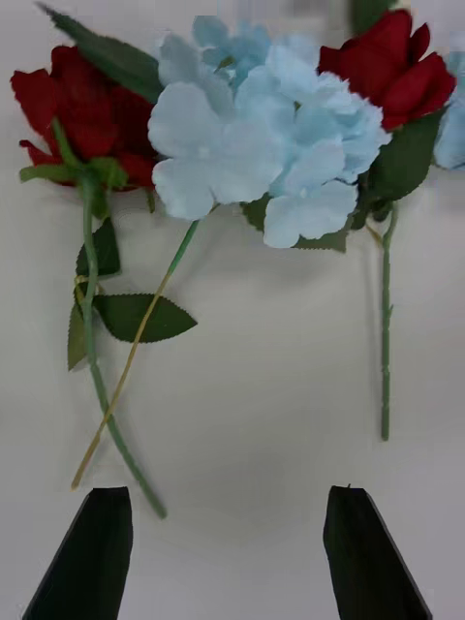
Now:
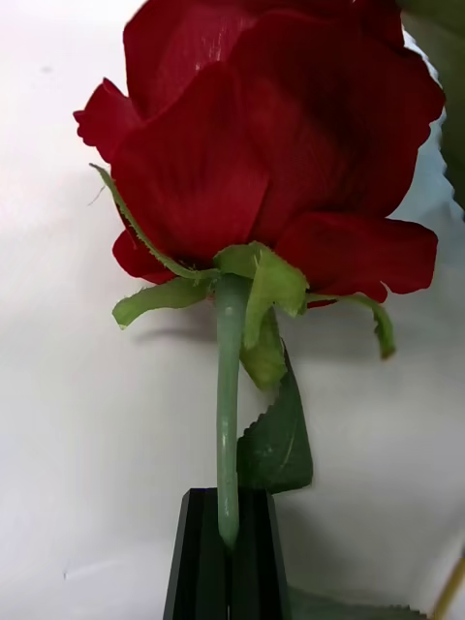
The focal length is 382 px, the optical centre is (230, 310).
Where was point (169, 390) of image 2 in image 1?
[58, 238]
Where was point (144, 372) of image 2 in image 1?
[43, 230]
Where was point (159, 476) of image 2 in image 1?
[60, 280]
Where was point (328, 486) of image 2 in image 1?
[145, 275]
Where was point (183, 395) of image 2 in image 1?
[66, 240]
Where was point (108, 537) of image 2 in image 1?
[40, 311]
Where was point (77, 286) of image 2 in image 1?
out of view
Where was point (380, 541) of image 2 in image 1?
[172, 296]
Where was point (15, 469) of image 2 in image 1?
out of view
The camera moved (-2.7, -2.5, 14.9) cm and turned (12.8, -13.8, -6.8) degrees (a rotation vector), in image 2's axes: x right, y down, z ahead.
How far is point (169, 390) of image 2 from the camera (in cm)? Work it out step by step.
Same point in image 1: (58, 238)
Lens distortion: small
Without the rotation = (58, 238) rotated by (-12.8, 13.8, 6.8) degrees = (166, 314)
Disparity in y = 314 − 390 = -76 px
Pixels from centre = 314 − 310 = 4 px
Depth = (focal length × move down − pixels from centre × move ahead) / disparity = (382 × (-2.5) − 4 × 14.9) / (-76) = (-955 − 59.6) / (-76) = -1014.6 / (-76) = 13.3 cm
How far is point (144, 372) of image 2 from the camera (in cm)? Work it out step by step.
Same point in image 1: (43, 230)
Lens distortion: small
Without the rotation = (43, 230) rotated by (-12.8, 13.8, 6.8) degrees = (155, 305)
Disparity in y = 305 − 372 = -67 px
Pixels from centre = 305 − 310 = -5 px
Depth = (focal length × move down − pixels from centre × move ahead) / disparity = (382 × (-2.5) − (-5) × 14.9) / (-67) = (-955 − (-74.5)) / (-67) = -880.5 / (-67) = 13.1 cm
